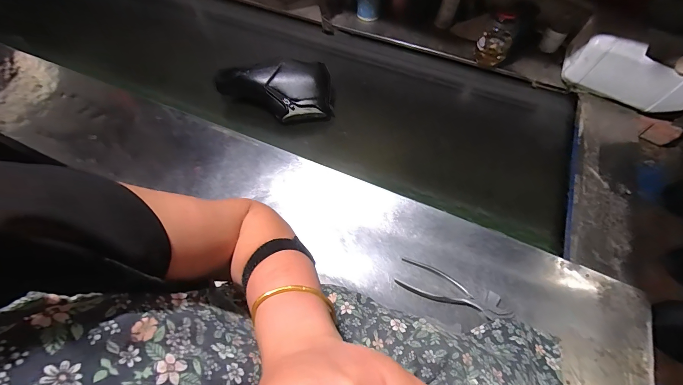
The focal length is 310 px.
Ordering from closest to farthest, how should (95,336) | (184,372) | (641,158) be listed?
(95,336), (184,372), (641,158)

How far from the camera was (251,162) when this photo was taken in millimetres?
644

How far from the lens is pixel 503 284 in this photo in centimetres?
53.0

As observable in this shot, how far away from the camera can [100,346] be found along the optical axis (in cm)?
17.2

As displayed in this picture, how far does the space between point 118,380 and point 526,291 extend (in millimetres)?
570

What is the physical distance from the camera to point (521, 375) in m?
0.378

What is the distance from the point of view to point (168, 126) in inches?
27.68

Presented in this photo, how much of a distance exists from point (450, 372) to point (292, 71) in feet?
2.205

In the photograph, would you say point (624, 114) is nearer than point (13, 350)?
No

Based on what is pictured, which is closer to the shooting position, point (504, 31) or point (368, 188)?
point (368, 188)

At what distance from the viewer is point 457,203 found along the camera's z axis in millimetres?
637

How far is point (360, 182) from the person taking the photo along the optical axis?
2.029ft

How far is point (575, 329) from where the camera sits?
0.497 metres

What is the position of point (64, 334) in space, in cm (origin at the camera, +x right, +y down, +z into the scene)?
(-14.6, 7.5, 16.1)

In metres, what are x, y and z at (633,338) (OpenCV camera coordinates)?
(0.473, 0.235, 0.494)

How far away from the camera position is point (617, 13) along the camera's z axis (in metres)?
0.747

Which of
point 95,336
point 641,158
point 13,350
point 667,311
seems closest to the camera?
point 13,350

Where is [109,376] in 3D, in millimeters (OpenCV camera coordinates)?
(-128, 101, 168)

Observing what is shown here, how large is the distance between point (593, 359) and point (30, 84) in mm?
1322

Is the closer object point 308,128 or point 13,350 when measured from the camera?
point 13,350

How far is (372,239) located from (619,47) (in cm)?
70.5

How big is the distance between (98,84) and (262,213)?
72.5cm

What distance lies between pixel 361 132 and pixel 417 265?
1.166 ft
